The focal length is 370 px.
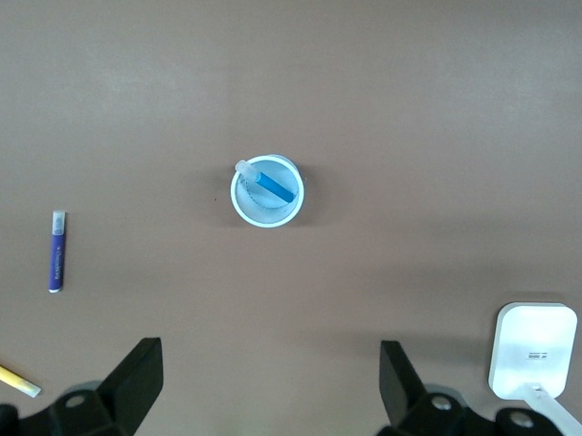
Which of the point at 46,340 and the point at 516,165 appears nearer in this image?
the point at 516,165

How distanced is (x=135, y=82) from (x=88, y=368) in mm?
473

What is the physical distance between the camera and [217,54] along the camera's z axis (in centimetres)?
51.6

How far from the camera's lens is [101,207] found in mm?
568

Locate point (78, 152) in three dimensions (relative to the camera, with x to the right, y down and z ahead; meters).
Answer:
(-0.314, -0.097, 0.551)

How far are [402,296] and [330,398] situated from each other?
0.707 ft

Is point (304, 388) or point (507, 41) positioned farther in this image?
point (304, 388)

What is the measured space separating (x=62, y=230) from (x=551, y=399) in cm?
80.3

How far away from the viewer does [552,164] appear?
0.53m

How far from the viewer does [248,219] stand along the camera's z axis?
1.533ft

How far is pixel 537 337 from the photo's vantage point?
57.7 cm

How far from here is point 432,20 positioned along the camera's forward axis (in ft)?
1.63

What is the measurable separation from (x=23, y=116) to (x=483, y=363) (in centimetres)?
81.2

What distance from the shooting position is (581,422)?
62.1 cm

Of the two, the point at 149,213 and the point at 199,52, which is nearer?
the point at 199,52

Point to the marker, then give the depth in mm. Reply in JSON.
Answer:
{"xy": [269, 184], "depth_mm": 487}

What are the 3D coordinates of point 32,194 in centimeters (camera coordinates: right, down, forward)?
(-39.4, -3.6, 56.7)

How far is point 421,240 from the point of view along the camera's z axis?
56.2cm
